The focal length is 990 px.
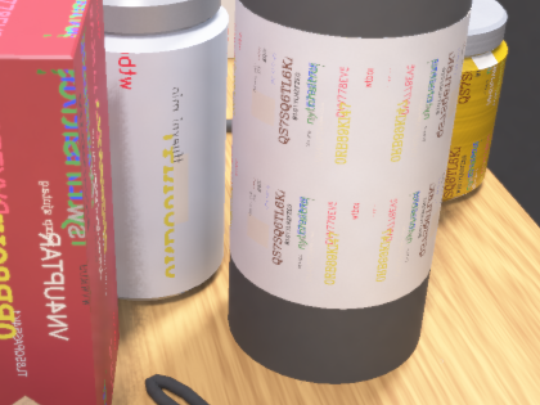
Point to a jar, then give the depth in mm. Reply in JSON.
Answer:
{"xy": [165, 116], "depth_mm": 407}

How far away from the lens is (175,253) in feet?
1.46

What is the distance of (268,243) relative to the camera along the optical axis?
0.39m

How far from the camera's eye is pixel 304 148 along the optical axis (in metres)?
0.36

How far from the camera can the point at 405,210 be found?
1.249 feet

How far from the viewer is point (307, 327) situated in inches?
15.89

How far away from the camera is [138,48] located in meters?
0.39

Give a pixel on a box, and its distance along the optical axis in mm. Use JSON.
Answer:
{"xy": [35, 185], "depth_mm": 296}

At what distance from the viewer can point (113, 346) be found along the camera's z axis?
1.340 ft

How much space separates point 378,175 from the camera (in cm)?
36.6
